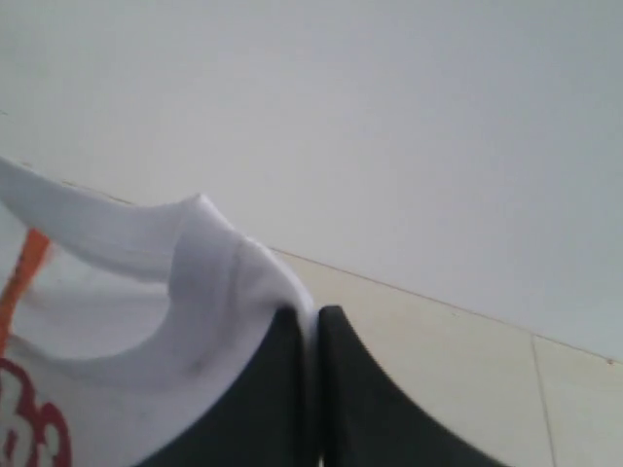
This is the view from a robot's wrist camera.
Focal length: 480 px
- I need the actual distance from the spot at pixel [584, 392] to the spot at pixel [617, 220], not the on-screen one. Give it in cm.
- Approximately 23.9 centimeters.
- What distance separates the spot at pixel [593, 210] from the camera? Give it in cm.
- 42.5 centimeters.
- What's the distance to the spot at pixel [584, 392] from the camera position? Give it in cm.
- The depth is 55.6 centimeters.
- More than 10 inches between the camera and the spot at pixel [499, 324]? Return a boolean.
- True
